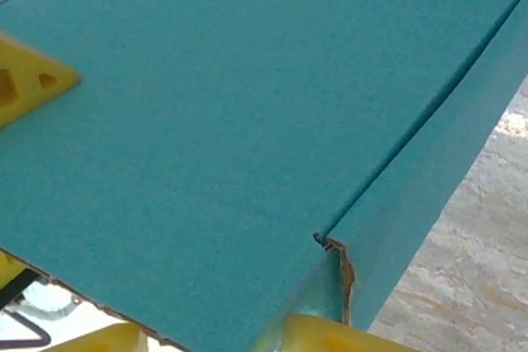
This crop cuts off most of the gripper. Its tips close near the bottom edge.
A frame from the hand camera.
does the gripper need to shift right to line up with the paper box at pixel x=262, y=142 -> Yes.
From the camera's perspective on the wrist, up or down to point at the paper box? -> Up.
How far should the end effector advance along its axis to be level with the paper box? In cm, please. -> 4.2cm.
